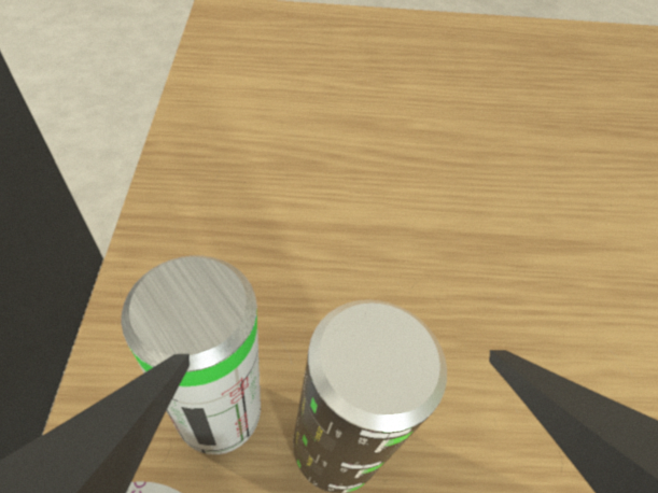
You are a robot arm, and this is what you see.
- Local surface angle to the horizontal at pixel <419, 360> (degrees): 0
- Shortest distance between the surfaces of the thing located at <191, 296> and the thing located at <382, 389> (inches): 0.9
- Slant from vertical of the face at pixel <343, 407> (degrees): 45
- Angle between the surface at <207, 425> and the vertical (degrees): 0
